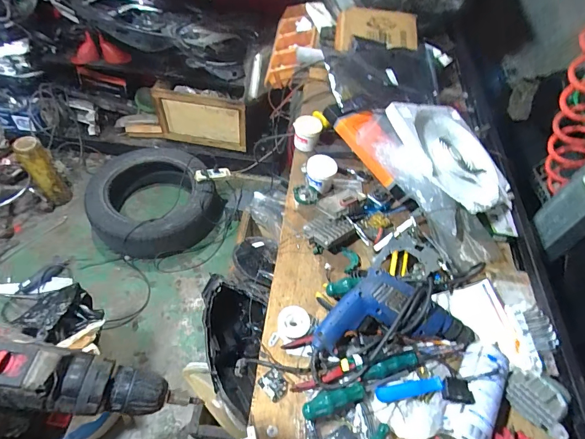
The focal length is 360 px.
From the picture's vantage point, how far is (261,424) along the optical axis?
1.758 ft

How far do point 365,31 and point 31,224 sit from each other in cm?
157.9

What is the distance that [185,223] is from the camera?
147.4cm

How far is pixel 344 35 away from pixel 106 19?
1008 millimetres

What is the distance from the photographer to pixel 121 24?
147.8 cm

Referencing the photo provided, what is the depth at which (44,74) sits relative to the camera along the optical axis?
1.576m

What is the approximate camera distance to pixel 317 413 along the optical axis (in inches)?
20.31

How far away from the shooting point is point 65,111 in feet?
5.636

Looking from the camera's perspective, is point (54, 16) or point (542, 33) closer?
point (54, 16)

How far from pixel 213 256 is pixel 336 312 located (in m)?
1.097

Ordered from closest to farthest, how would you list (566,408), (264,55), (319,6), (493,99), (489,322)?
(566,408) < (489,322) < (319,6) < (264,55) < (493,99)

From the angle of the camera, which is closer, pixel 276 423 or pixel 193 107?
pixel 276 423

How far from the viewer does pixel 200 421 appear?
959mm

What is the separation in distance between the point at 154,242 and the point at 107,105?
84.8 centimetres

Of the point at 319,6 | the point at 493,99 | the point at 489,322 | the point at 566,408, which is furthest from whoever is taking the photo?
the point at 493,99

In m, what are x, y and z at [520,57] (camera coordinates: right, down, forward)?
(1.185, -0.846, 1.855)

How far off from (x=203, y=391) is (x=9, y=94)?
159.6cm

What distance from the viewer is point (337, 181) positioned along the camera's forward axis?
82.9cm

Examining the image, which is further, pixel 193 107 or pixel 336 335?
pixel 193 107

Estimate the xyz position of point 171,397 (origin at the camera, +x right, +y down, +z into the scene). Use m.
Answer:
(-0.108, 0.159, 0.319)

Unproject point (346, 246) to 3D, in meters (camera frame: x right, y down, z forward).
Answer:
(0.113, 0.056, 0.739)

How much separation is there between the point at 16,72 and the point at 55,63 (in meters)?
0.176

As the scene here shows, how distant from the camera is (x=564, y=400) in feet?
1.745
